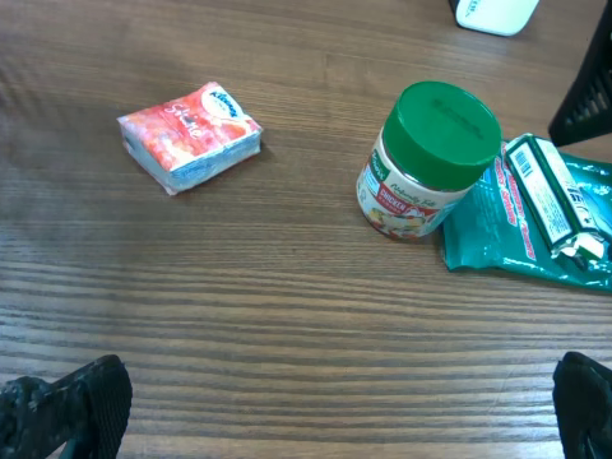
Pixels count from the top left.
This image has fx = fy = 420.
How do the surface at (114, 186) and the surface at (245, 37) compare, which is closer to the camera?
The surface at (114, 186)
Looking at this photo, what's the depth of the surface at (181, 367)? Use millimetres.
About 220 millimeters
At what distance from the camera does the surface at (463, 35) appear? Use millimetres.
About 437 millimeters
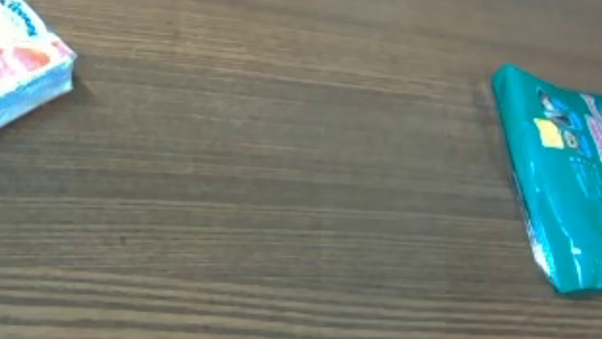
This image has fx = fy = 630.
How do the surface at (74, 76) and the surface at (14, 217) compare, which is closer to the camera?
The surface at (14, 217)
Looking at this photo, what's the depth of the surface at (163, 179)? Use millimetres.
About 277 millimeters
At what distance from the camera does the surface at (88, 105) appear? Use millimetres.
About 284 millimeters
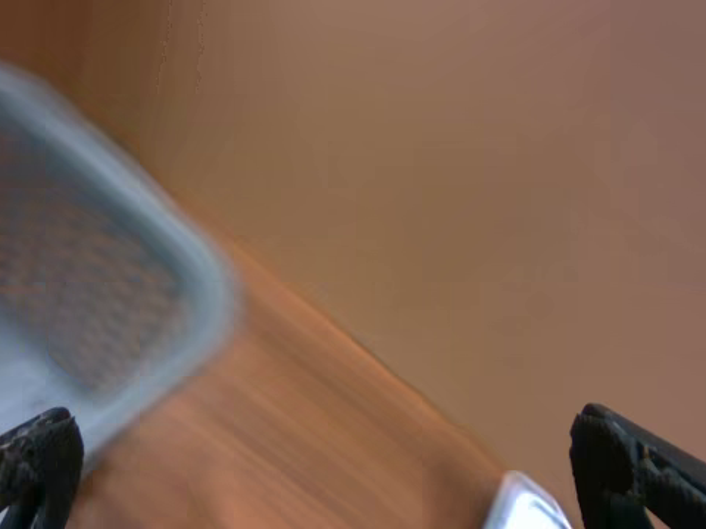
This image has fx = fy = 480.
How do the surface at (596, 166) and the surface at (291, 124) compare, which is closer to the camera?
The surface at (596, 166)
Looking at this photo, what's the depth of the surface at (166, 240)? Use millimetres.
About 341 millimeters
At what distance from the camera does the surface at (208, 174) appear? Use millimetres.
About 690 millimeters
